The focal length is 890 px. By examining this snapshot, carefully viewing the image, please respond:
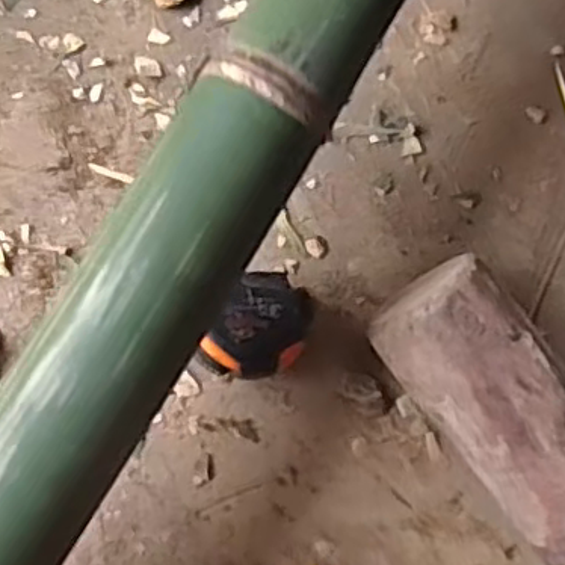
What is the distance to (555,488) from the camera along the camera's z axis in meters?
0.481

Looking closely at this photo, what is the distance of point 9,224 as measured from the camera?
0.509 metres

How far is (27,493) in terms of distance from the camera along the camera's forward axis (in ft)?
1.233

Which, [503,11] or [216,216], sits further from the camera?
[503,11]

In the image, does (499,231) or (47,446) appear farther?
(499,231)

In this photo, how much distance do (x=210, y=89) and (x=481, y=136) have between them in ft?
0.715

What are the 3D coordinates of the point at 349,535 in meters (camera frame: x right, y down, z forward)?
(0.035, 0.138, 0.525)

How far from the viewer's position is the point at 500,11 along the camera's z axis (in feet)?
1.851

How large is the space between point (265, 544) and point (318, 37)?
0.919ft

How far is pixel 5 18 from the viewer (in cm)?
51.7

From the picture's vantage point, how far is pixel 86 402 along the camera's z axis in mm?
381

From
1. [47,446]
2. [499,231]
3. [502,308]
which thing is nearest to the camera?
[47,446]

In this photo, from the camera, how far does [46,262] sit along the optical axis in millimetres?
510

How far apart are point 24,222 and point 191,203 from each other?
16.6cm

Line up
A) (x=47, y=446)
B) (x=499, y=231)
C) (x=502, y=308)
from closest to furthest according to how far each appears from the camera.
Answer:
(x=47, y=446) < (x=502, y=308) < (x=499, y=231)

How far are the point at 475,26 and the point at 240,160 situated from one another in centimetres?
24.2

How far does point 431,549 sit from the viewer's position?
53.1 centimetres

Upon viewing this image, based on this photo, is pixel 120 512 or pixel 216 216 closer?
pixel 216 216

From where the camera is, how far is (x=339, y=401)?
1.741ft

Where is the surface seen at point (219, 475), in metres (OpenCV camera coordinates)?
(-0.037, 0.107, 0.518)

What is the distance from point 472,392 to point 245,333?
119mm

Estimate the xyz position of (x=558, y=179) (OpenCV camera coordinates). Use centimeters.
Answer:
(16.4, -6.4, 56.2)

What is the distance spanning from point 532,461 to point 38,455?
247 millimetres
